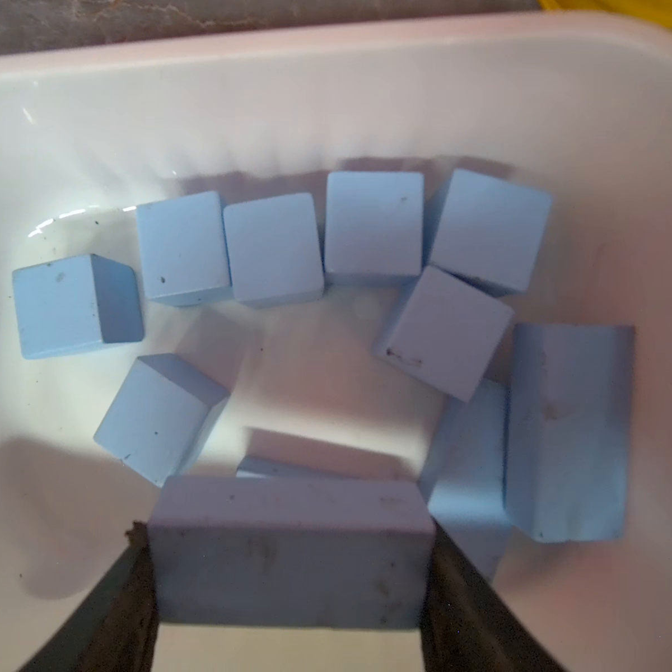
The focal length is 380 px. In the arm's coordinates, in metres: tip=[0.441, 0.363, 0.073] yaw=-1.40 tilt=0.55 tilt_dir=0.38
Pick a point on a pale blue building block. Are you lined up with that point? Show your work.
Pale blue building block: pixel (290, 582)
Where the gripper would land: (284, 544)
Offset right in the image ~ 0.003 m
Offset up in the image ~ 0.001 m
Image right, in the arm's axes = (cos(yaw), sin(yaw)) = (cos(-1.40), sin(-1.40)) = (0.170, -0.985)
Image up, in the arm's axes = (-sin(yaw), cos(yaw)) = (0.985, 0.170)
Move = offset right * image right + offset up * image up = 0.003 * (0.170, -0.985) + 0.001 * (0.985, 0.170) = (0.001, -0.003) m
Target = tip + move = (0.441, 0.363) + (0.001, -0.003) = (0.442, 0.360) m
Length of the move = sqrt(0.001**2 + (-0.003)**2) = 0.003 m
Lined up (within 0.02 m)? 0.003 < 0.02, so yes
